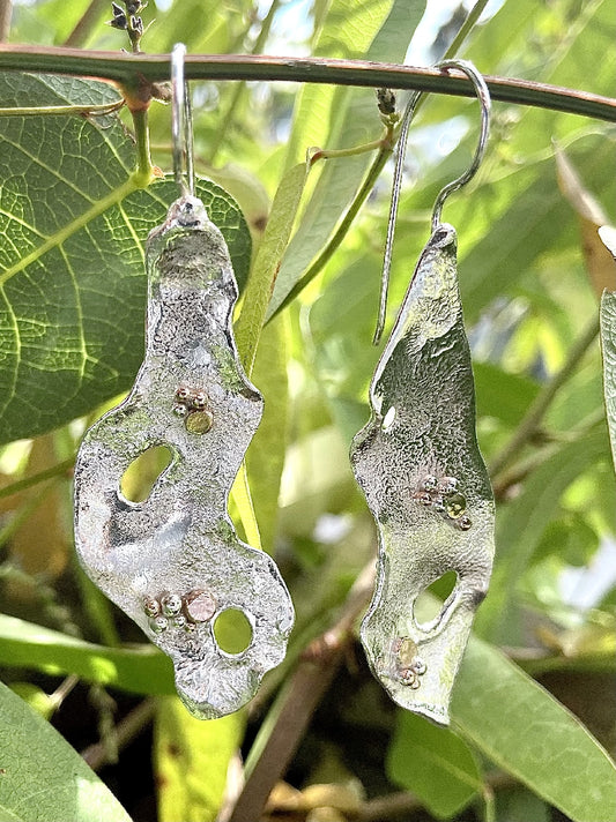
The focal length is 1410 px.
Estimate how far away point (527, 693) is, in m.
0.169
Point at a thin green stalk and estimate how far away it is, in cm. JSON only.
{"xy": [341, 228], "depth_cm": 15.3}
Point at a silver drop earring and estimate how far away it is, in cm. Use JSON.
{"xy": [205, 464], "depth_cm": 12.6}
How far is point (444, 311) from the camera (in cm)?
13.2
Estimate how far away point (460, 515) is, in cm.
13.3
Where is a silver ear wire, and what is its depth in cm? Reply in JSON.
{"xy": [446, 189], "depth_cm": 13.2}
